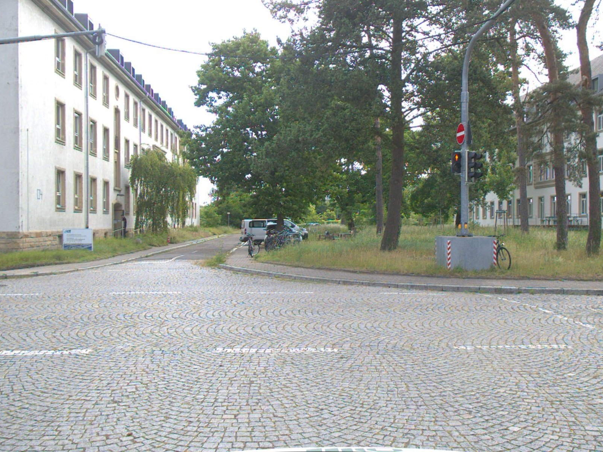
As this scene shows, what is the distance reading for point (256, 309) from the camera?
10.8 meters

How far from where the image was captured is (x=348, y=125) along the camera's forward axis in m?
20.9

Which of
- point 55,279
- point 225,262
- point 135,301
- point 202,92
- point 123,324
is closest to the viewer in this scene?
point 123,324

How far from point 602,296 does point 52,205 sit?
27181mm

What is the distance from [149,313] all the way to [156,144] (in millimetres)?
51954

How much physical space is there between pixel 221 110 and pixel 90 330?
2800 cm

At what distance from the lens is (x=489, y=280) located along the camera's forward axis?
15.9 metres

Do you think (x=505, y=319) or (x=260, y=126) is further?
(x=260, y=126)

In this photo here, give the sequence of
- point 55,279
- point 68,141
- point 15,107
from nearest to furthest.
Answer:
1. point 55,279
2. point 15,107
3. point 68,141

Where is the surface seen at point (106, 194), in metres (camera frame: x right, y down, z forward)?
(-13.50, -2.11, 42.62)

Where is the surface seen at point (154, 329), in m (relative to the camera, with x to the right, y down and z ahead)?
(-2.14, 1.43, 8.94)

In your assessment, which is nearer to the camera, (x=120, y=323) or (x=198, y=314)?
(x=120, y=323)

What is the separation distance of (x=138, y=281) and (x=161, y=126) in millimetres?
47966

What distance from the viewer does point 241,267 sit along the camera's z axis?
20.9 meters

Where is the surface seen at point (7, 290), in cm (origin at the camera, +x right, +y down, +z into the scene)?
(-689, 145, 1453)

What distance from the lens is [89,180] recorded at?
38.0 m

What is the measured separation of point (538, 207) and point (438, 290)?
180 ft

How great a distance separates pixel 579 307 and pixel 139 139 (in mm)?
46175

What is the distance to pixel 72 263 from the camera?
81.7 ft

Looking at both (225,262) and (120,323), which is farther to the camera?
(225,262)

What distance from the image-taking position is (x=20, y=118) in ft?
92.1

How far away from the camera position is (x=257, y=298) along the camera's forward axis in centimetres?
1235

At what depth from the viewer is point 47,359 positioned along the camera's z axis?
7.04 m
